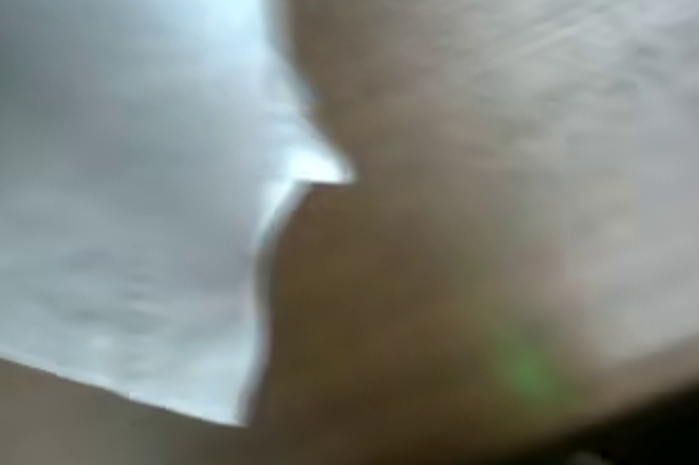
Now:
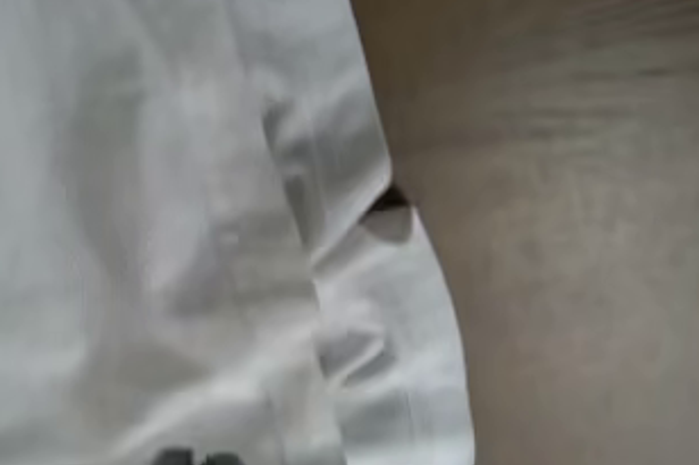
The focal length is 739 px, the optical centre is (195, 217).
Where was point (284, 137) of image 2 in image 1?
out of view
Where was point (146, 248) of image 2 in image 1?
out of view
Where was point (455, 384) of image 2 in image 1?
out of view
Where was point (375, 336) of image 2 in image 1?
out of view
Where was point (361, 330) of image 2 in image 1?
out of view
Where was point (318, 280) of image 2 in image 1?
out of view
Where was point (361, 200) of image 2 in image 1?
out of view
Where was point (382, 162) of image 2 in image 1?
out of view
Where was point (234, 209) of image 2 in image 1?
out of view
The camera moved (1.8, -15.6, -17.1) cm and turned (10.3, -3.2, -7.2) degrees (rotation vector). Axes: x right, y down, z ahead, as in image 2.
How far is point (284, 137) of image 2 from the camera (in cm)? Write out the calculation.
Match in image 1: out of view, so can't triangulate
Depth by eye ≈ 19.8 cm
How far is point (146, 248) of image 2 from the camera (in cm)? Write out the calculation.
Match in image 1: out of view, so can't triangulate
Depth by eye ≈ 21.3 cm
